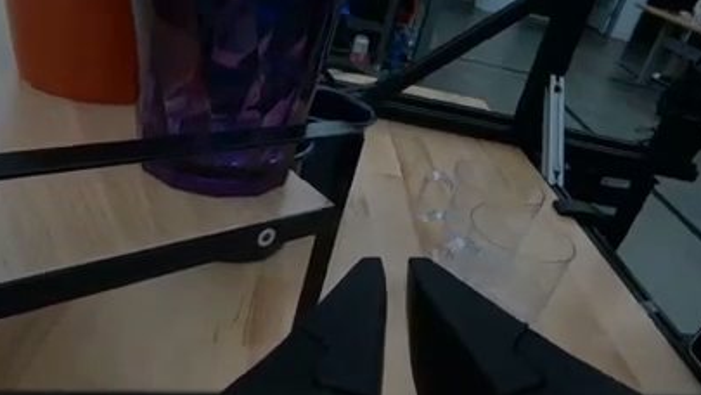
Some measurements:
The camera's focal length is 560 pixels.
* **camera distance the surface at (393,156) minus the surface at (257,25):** 48.7cm
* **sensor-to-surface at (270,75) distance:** 18.9cm
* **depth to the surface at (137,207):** 19.2cm
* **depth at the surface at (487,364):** 6.5cm
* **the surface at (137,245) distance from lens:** 17.6cm
